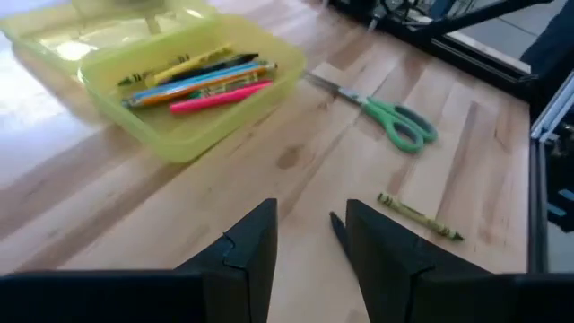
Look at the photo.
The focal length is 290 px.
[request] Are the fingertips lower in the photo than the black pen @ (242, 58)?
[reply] yes
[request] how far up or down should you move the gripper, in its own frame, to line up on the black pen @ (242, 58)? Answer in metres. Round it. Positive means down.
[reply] -0.06
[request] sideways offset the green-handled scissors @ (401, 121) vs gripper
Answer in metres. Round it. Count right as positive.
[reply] 0.13
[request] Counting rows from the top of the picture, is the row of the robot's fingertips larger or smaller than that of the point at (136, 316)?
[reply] smaller
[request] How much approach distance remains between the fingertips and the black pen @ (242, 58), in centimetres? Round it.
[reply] 31
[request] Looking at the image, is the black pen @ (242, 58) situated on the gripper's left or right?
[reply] left
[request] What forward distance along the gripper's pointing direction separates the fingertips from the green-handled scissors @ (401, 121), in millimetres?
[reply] 275
